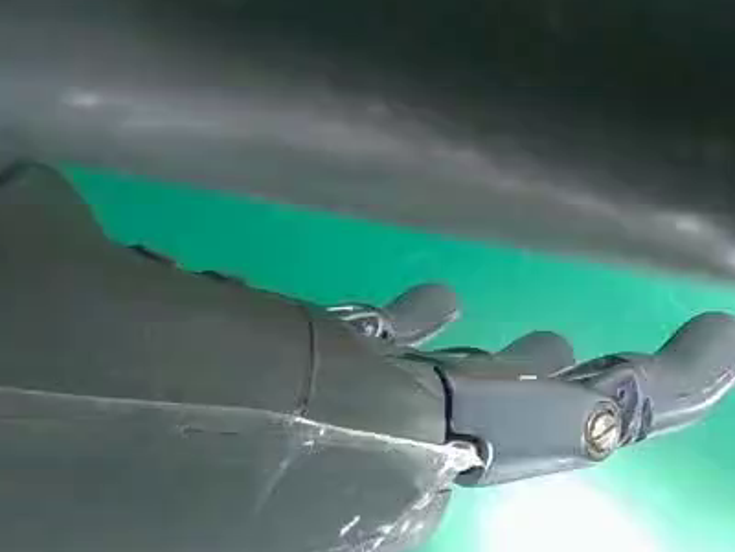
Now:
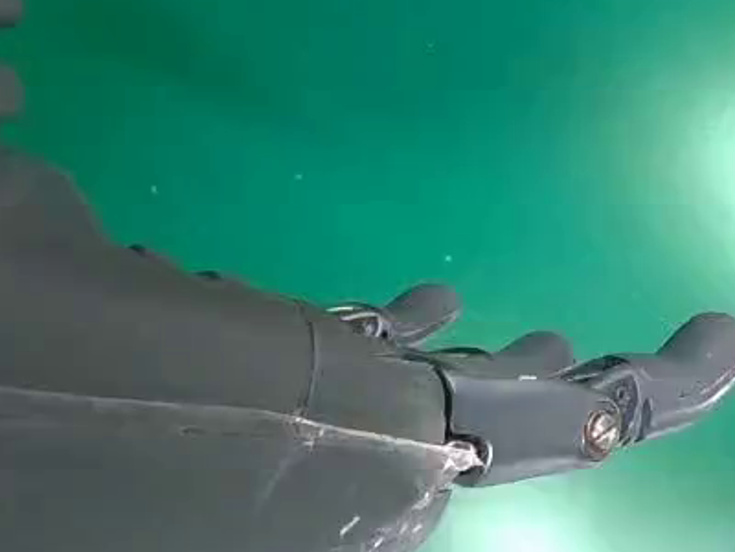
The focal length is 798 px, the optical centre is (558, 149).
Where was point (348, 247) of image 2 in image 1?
[431, 240]
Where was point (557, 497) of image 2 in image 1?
[626, 495]
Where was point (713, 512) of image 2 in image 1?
out of view
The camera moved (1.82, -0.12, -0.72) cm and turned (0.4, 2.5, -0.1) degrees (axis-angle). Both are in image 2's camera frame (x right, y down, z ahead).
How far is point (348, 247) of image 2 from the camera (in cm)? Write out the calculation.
Same point in image 1: (431, 240)
Lens distortion: small
Without the rotation = (431, 240) rotated by (-0.4, -2.5, 0.1) degrees = (395, 246)
Disparity in x = 395 - 348 = 47 px
Pixels from centre = 395 - 558 = -163 px
Depth = (focal length * move right - pixels from centre * move ahead) / disparity = (798 * 1.82 - (-163) * (-0.72)) / 47 = (1452.36 - 117.36) / 47 = 1335 / 47 = 28.4 cm
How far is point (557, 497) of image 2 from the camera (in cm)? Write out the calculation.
Same point in image 1: (626, 495)
Lens distortion: small
Without the rotation = (626, 495) rotated by (-0.4, -2.5, 0.1) degrees = (591, 501)
Disparity in x = 591 - 557 = 34 px
Pixels from centre = 591 - 558 = 33 px
Depth = (focal length * move right - pixels from centre * move ahead) / disparity = (798 * 1.82 - 33 * (-0.72)) / 34 = (1452.36 - (-23.76)) / 34 = 1476.12 / 34 = 43.4 cm
